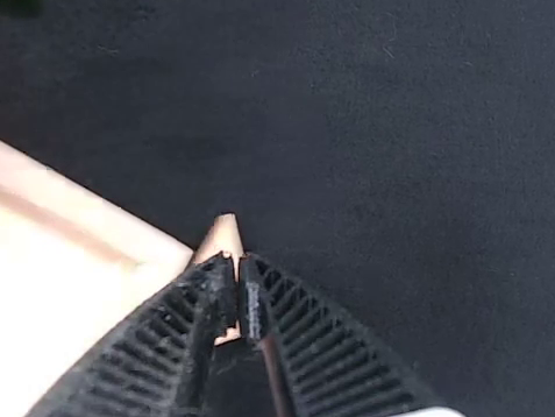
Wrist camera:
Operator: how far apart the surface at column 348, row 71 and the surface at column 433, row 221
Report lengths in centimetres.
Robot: About 6.1 centimetres apart.
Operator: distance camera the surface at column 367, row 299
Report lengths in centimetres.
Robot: 17.5 centimetres or so.
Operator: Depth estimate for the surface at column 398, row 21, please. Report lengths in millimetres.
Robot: 196 millimetres from the camera.
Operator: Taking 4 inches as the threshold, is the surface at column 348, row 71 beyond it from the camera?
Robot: yes
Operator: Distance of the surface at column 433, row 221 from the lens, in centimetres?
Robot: It's about 18.8 centimetres away.
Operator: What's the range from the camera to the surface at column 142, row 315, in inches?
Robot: I'd say 4.2 inches.
